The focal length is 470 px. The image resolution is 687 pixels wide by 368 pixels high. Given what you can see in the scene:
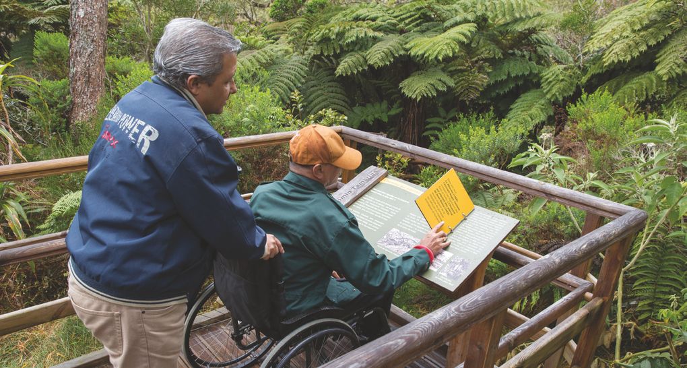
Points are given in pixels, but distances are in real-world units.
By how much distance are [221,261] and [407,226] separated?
108 cm

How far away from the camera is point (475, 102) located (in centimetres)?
652

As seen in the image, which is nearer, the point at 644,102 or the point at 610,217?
the point at 610,217

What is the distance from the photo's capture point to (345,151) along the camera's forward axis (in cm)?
195

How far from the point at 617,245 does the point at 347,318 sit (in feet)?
4.93

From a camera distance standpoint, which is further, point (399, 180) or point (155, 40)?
point (155, 40)

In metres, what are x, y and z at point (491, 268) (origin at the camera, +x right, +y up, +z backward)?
(1.22, -0.70, -3.85)

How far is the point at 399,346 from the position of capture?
117 centimetres

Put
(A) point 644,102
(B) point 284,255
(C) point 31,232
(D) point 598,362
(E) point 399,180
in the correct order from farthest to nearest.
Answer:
1. (A) point 644,102
2. (C) point 31,232
3. (D) point 598,362
4. (E) point 399,180
5. (B) point 284,255

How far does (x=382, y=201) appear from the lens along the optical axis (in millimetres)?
2750

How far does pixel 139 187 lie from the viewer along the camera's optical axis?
1394mm

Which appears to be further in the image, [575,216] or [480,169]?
[575,216]

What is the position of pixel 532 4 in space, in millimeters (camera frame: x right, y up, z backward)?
(2347, 2230, -5801)

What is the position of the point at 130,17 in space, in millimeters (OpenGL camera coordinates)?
(-3848, 2997, -8430)

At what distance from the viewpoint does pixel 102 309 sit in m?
1.51

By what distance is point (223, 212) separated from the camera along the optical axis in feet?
4.69

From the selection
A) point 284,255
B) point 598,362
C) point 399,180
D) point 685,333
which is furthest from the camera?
point 598,362

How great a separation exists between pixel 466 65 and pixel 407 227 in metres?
3.86

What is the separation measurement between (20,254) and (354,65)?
4607mm

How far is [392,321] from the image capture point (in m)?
2.99

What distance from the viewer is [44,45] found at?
6414 millimetres

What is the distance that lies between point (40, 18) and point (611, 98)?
781cm

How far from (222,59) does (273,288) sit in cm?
84
